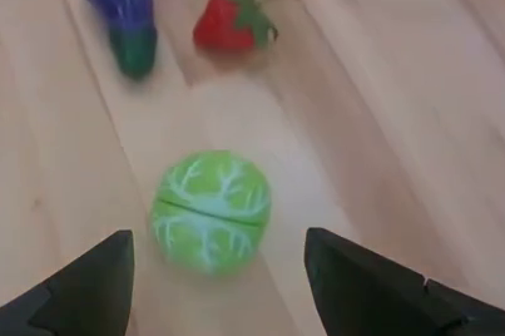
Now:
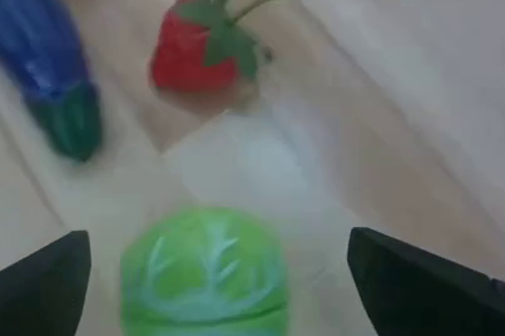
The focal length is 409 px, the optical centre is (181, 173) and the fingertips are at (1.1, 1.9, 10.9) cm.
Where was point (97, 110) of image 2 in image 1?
[154, 46]
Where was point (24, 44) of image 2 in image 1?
out of view
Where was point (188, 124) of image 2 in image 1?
[211, 73]
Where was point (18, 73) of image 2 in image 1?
[107, 9]
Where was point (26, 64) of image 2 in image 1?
[116, 3]
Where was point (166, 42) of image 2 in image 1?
[209, 9]
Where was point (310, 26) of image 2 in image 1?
[309, 22]
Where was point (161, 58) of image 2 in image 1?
[203, 22]
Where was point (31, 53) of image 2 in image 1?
out of view
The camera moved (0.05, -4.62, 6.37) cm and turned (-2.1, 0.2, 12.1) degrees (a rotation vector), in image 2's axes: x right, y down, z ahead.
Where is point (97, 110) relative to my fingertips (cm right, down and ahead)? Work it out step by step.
In image 1: (154, 46)
Lens distortion: small
Without the rotation = (154, 46) rotated by (2.1, -0.2, -12.1) degrees = (124, 38)
Shift in y = 38 − 110 = -72 px
Pixels from centre = 38 − 173 = -135 px
Depth = (focal length × move down − pixels from centre × move ahead) ÷ shift = (409 × (-4.62) − (-135) × 6.37) ÷ (-72) = (-1889.58 − (-859.95)) ÷ (-72) = -1029.63 ÷ (-72) = 14.3 cm
Right of the camera = (x − centre x) × depth ÷ focal length = (97 − 181) × 14.3 ÷ 409 = -2.9 cm
Down from the camera = (y − centre y) × depth ÷ focal length = (110 − 173) × 14.3 ÷ 409 = -2.2 cm
From the fingertips = (right, down, depth) − fingertips = (-2.9, -2.2, 14.3) − (1.1, 1.9, 10.9) = (-4.0, -4.1, 3.4) cm
Between the fingers? no
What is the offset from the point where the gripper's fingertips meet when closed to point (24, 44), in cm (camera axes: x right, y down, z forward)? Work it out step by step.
In image 1: out of view, so can't triangulate
Estimated depth ≈ 13.6 cm
Right of the camera = (x − centre x) × depth ÷ focal length = (24 − 181) × 13.6 ÷ 409 = -5.2 cm
Down from the camera = (y − centre y) × depth ÷ focal length = (44 − 173) × 13.6 ÷ 409 = -4.3 cm
From the fingertips = (right, down, depth) − fingertips = (-5.2, -4.3, 13.6) − (1.1, 1.9, 10.9) = (-6.3, -6.2, 2.7) cm
Between the fingers? no
